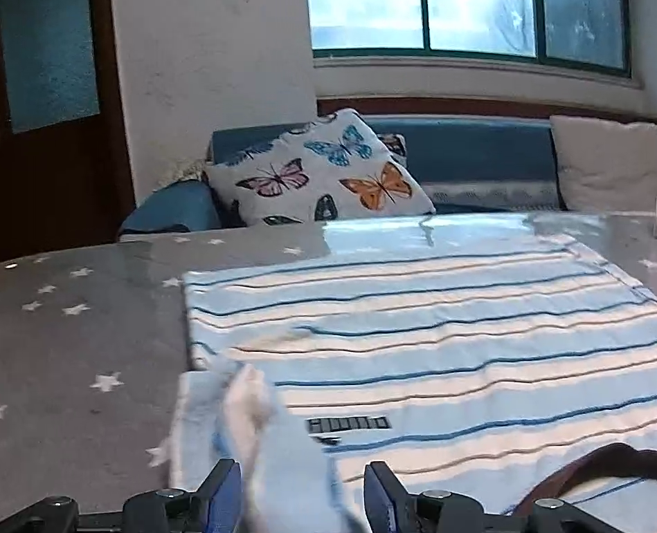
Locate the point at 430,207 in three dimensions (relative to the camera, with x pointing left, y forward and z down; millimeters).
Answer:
(-331, 1663, -197)

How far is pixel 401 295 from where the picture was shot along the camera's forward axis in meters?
0.43

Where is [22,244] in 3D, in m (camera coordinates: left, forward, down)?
(1.436, 2.137, -0.154)

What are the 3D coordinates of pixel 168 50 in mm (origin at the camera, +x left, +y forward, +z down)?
(609, 1847, -874)

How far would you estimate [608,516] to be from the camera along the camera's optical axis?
182mm

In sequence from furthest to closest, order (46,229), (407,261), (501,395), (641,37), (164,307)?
(641,37)
(46,229)
(407,261)
(164,307)
(501,395)

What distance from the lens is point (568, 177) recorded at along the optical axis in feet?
6.27

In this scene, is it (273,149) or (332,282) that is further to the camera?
(273,149)

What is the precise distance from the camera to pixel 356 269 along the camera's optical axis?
482 millimetres

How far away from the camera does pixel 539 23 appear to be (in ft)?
8.35

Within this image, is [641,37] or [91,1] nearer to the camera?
[91,1]

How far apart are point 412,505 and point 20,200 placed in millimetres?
2486

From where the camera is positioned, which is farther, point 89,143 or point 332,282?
point 89,143

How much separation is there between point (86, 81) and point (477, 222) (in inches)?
83.45

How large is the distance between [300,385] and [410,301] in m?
0.15

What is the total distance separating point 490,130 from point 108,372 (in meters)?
1.87

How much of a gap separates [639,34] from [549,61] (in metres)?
0.66

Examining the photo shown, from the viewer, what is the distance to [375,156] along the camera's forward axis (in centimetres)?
167.8

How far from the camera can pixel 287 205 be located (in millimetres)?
1541

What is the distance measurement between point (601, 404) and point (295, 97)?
6.245 feet

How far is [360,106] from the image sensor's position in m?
2.18

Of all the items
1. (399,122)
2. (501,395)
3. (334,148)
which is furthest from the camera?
(399,122)

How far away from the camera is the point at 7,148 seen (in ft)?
6.64
